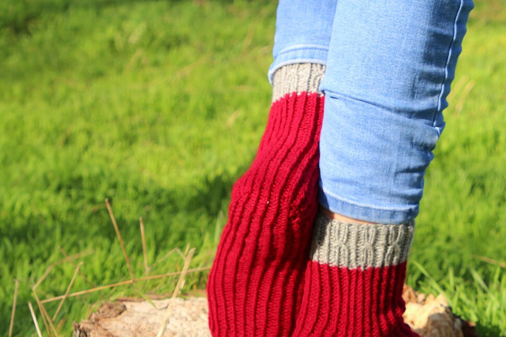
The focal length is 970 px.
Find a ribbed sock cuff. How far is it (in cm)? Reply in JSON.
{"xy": [360, 243], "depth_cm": 93.2}
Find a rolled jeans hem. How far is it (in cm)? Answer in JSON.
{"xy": [367, 211], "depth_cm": 91.2}
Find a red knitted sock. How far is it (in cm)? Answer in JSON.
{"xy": [270, 226], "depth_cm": 93.7}
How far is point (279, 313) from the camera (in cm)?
100.5
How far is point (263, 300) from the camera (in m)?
0.99
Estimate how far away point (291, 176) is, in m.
0.92
